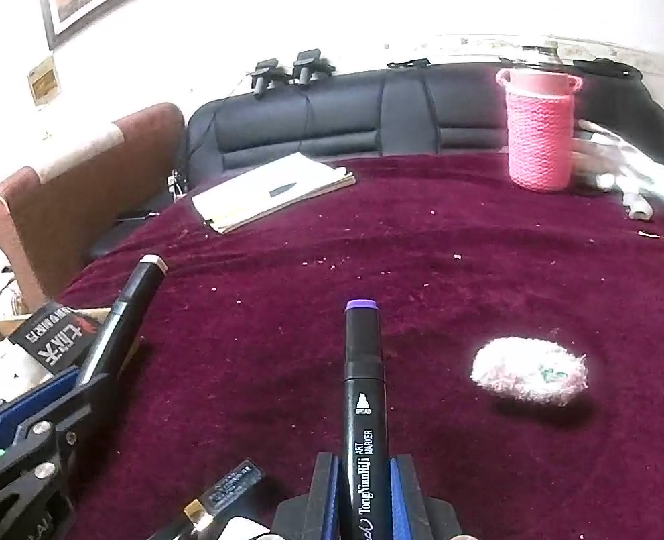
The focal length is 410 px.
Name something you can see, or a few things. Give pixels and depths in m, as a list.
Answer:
- fuzzy pink ball (529, 372): 0.177 m
- white-capped marker (130, 305): 0.174 m
- notepad (271, 188): 0.564 m
- pink knitted flask (541, 127): 0.401 m

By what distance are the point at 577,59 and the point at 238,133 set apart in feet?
4.391

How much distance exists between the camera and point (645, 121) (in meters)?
1.064

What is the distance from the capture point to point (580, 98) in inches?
45.59

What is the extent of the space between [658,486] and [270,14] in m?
1.856

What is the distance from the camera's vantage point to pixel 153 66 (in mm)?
1713

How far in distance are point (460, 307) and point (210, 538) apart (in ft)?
0.708

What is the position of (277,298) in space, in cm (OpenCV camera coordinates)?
(-4.5, 2.3, 33.3)

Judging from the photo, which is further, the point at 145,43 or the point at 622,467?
the point at 145,43

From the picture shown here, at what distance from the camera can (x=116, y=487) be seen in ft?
0.640

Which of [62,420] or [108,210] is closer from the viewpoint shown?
[62,420]

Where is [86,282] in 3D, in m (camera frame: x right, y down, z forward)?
(-0.306, 0.001, 0.451)

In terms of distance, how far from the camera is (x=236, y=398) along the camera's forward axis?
0.242 m

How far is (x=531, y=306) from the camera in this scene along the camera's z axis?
265 mm

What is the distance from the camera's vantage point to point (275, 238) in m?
0.435

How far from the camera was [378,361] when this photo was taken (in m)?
0.135

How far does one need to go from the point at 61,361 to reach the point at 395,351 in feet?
0.720

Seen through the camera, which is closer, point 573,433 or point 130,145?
point 573,433
